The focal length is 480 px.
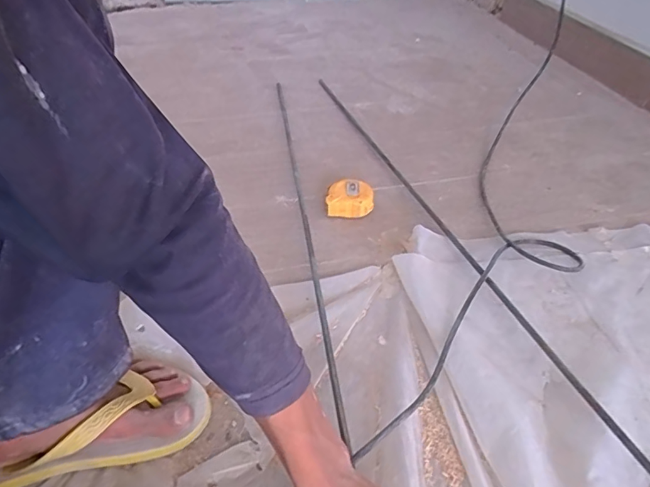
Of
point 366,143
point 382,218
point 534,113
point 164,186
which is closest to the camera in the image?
point 164,186

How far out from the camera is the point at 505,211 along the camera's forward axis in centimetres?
75.1

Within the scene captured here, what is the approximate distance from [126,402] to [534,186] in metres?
0.673

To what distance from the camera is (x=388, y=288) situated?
1.979 feet

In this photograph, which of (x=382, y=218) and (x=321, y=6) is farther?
(x=321, y=6)

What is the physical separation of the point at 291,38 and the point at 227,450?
1.094 meters

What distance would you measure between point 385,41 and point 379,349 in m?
0.918

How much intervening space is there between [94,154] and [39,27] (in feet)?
0.194

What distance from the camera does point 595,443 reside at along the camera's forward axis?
1.457 feet

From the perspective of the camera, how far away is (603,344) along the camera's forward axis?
1.796 ft

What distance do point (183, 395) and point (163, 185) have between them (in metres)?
0.270

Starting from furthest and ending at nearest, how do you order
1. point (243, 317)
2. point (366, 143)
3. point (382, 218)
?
1. point (366, 143)
2. point (382, 218)
3. point (243, 317)

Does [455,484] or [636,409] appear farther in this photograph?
[636,409]

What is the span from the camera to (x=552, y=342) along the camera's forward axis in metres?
0.551

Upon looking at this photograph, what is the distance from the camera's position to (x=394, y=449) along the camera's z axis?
44.4 centimetres

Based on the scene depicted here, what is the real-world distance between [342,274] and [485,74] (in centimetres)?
71.4

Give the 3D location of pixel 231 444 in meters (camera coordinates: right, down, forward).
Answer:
(-0.088, 0.190, 0.457)

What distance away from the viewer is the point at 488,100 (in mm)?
1020

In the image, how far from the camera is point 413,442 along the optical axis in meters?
0.454

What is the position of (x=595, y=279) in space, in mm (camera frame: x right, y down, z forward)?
(350, 47, 627)

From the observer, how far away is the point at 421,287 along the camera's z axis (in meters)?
0.588

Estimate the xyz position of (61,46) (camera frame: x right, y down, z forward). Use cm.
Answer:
(-12.1, -9.1, 22.3)

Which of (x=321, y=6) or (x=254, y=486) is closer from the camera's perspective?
(x=254, y=486)
